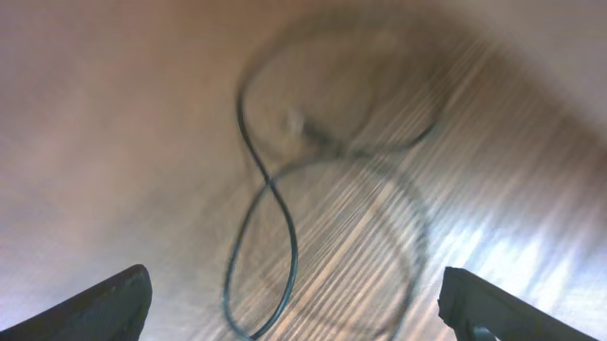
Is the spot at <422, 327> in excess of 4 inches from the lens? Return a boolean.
True
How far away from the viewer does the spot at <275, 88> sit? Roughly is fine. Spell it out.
Eight inches.
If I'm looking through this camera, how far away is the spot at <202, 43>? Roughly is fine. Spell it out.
Eight inches.
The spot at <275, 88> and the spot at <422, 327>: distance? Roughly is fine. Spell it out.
Seven inches.
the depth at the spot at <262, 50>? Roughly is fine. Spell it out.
Eight inches.
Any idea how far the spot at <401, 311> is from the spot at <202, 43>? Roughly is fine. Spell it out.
Nine inches.
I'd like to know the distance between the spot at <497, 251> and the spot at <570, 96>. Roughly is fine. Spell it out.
Five inches.
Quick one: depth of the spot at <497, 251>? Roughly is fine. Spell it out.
Eight inches.
